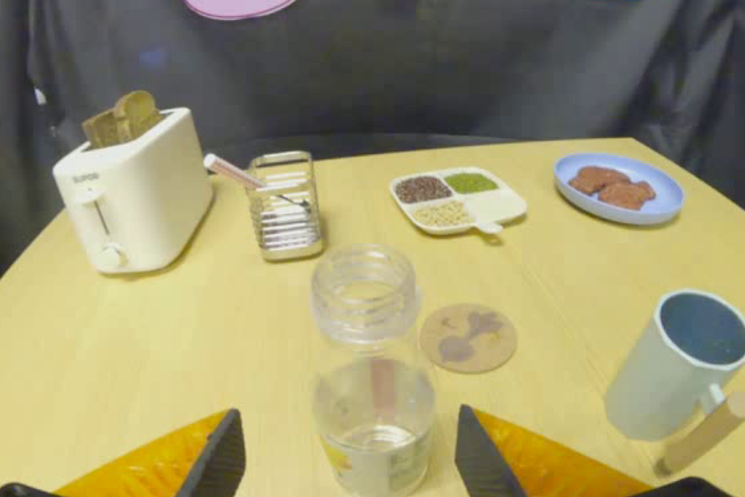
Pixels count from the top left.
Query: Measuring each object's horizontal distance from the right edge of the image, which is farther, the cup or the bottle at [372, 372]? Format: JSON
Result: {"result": "the bottle"}
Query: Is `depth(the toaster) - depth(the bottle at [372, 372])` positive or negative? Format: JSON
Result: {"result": "positive"}
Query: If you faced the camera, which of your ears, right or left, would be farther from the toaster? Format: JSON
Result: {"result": "left"}
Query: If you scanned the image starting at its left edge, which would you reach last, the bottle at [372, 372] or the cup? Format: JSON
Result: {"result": "the cup"}
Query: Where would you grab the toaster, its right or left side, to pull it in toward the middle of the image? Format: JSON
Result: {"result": "right"}
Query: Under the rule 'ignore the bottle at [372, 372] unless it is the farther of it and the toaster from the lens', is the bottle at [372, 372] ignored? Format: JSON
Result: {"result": "yes"}
